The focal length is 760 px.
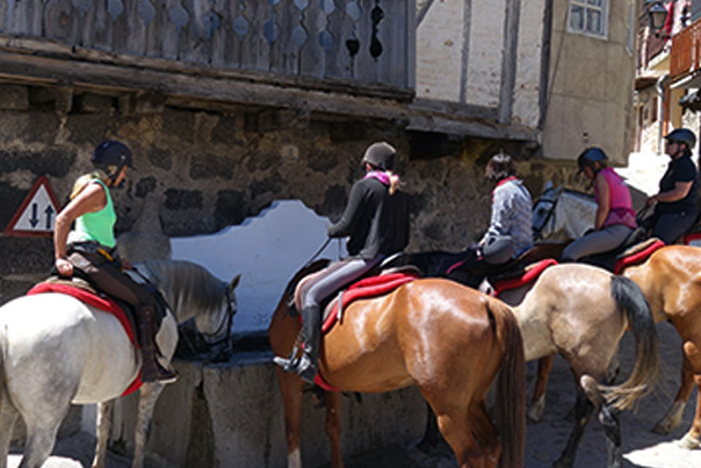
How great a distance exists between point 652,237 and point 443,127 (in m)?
2.73

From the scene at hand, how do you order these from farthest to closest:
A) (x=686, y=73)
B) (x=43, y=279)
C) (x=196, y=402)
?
(x=686, y=73)
(x=43, y=279)
(x=196, y=402)

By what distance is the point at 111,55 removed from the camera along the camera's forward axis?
6473 mm

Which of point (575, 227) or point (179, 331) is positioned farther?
point (575, 227)

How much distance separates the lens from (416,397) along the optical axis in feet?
22.5

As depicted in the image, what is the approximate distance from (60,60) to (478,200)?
6.02 m

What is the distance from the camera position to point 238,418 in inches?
222

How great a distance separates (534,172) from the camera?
1133 centimetres

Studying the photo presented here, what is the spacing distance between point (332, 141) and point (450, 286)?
4.16 m

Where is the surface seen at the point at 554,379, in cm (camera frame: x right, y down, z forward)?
(230, 165, 875)

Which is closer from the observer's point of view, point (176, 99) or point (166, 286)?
point (166, 286)

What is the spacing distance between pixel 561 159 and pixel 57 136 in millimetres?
7202

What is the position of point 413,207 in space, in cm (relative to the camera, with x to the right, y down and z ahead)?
(81, -34, 987)

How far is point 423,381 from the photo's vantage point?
15.8 feet

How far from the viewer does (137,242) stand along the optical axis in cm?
726

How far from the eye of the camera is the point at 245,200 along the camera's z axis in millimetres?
8172

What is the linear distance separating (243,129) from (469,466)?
461cm

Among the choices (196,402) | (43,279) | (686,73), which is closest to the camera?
(196,402)

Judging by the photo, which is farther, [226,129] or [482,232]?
[482,232]

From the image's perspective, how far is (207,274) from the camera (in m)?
5.98

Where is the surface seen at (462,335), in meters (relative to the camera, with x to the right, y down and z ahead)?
(0.69, 0.62, 4.73)

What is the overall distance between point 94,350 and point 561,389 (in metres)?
5.44

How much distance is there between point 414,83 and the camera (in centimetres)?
855
